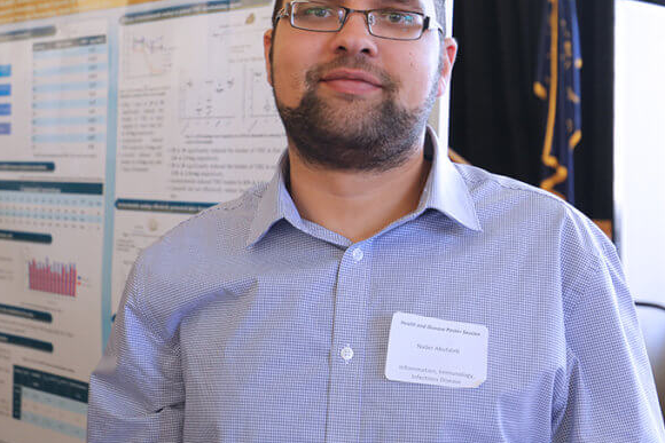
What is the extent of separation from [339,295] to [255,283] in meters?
0.11

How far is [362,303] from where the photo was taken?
1.07m

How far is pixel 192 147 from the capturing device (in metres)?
1.65

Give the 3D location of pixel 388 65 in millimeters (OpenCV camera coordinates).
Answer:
(68, -192, 1069)

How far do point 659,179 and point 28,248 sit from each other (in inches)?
98.3

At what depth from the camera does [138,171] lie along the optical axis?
1.74m

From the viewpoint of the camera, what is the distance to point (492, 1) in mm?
4766

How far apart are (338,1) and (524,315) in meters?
0.44

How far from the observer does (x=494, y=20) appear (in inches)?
187

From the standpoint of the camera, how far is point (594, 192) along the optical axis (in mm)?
4480

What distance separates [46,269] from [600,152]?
325 cm

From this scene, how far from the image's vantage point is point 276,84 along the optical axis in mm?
1120

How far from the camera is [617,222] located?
3.26m

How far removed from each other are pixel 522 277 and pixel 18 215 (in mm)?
1347

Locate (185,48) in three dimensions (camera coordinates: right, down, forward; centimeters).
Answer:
(-28, -33, 165)

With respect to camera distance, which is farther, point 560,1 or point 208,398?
point 560,1

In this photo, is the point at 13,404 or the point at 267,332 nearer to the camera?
the point at 267,332

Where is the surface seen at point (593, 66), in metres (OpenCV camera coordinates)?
(1.32, -0.79, 4.50)

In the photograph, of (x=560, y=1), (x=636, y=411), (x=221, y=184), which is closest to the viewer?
(x=636, y=411)

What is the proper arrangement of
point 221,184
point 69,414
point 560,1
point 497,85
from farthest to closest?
point 497,85
point 560,1
point 69,414
point 221,184

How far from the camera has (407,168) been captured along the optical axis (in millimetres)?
1150

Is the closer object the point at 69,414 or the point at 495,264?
the point at 495,264

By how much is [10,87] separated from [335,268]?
121 centimetres
